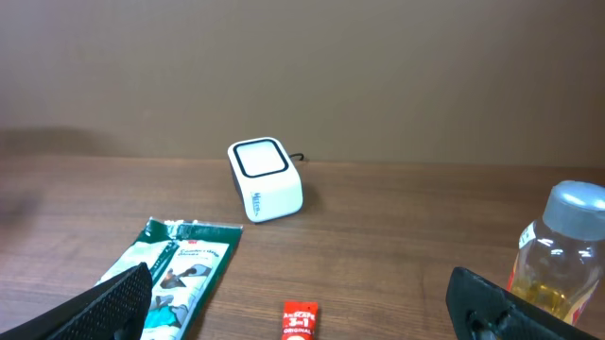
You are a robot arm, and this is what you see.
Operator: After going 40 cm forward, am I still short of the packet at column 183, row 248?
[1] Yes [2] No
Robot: 2
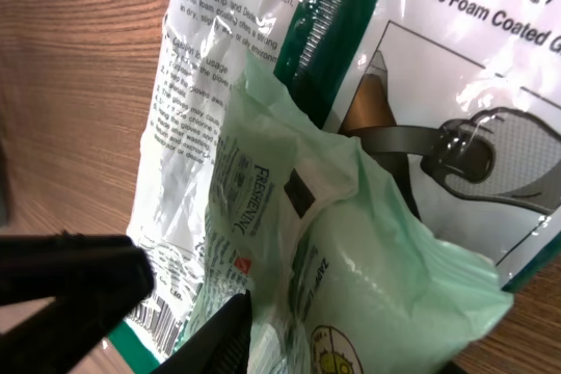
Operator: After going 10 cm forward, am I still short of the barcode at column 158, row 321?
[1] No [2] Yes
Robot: 1
